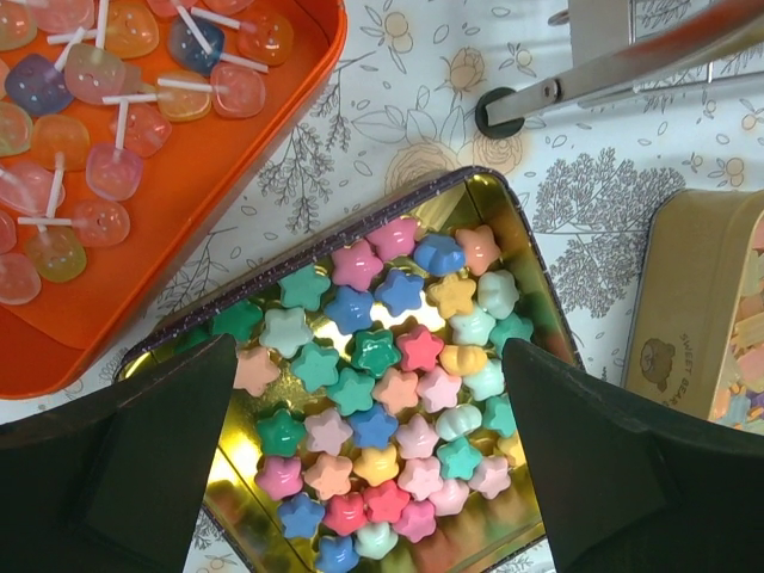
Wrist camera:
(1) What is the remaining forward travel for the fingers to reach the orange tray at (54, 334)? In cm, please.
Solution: 3.5
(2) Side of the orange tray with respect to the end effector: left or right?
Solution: left
